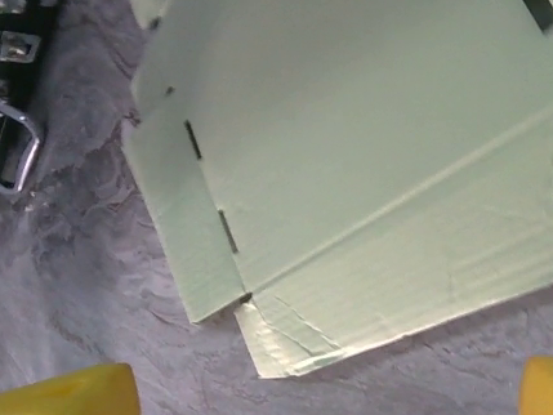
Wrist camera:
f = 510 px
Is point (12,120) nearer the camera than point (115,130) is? No
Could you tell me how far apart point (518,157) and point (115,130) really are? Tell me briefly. A string stretched from point (518,157) to point (115,130) would measure 0.260 m.
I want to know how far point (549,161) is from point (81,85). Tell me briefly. A string stretched from point (549,161) to point (81,85) would measure 0.317 m.
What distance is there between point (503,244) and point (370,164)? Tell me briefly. Between point (503,244) and point (370,164), the distance is 0.048 m.
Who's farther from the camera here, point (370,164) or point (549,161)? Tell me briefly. Of the pair point (370,164) and point (549,161), the one farther out is point (370,164).
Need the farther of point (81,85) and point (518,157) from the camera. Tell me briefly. Between point (81,85) and point (518,157), the object deeper in the scene is point (81,85).
